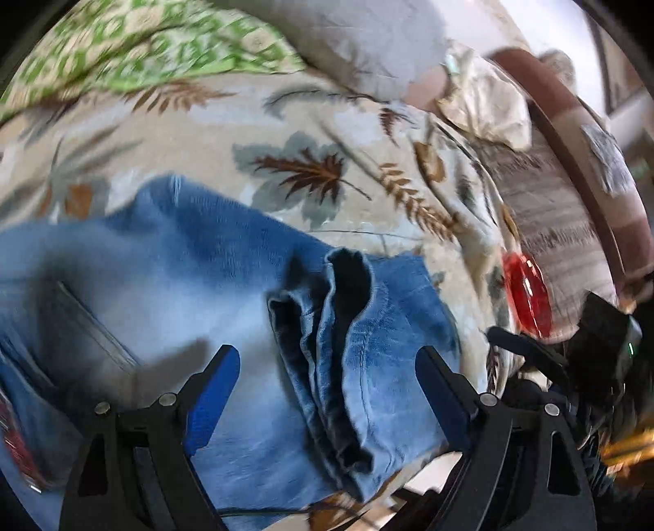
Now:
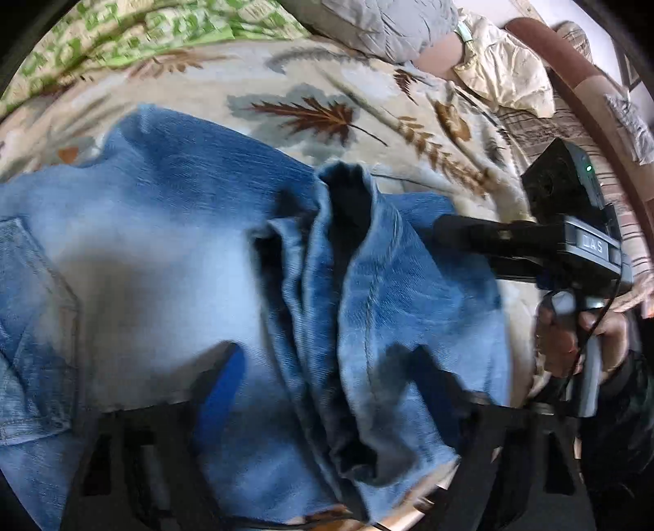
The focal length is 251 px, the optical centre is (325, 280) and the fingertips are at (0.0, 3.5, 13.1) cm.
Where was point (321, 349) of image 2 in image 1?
[327, 384]
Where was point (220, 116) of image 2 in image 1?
[228, 171]
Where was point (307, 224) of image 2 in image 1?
[318, 297]
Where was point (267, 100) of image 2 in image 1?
[269, 153]
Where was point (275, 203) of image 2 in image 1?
[287, 269]
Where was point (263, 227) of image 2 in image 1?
[281, 295]
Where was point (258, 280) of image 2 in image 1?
[275, 332]
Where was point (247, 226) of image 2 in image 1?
[265, 290]
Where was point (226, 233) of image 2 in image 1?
[249, 296]
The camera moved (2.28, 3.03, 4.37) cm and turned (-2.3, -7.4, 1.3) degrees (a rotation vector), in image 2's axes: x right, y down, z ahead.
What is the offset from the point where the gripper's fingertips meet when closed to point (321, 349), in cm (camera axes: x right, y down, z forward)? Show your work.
In image 1: (327, 384)
Lens distortion: small
With the camera's turn undone = (327, 384) rotated by (2.3, 7.4, -1.3) degrees = (362, 373)
Disparity in x = 362 - 321 = 41 px
Pixels from centre = 362 - 325 = 37 px
Depth = (focal length · move right - pixels from centre · move ahead) / disparity = (251 · 2.28 - 37 · 4.37) / 41 = (572.28 - 161.69) / 41 = 410.59 / 41 = 10.0 cm
Right of the camera = (x - centre x) · depth / focal length = (321 - 325) · 10.0 / 251 = -0.2 cm
Down from the camera = (y - centre y) · depth / focal length = (349 - 280) · 10.0 / 251 = 2.7 cm
Offset = (right, down, depth) - fingertips = (-0.2, 2.7, 10.0) - (0.0, 3.5, 13.1) = (-0.2, -0.8, -3.1) cm
Is that point where the fingertips would close? maybe
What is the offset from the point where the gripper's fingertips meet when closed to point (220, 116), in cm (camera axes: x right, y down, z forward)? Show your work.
In image 1: (228, 171)
Lens distortion: too large to triangulate
Depth by eye ≈ 16.1 cm
Right of the camera ≈ -8.7 cm
Down from the camera ≈ -13.6 cm
Offset = (right, down, depth) - fingertips = (-8.7, -13.6, 16.1) - (0.0, 3.5, 13.1) = (-8.7, -17.1, 3.0) cm
Is that point where the fingertips would close? no
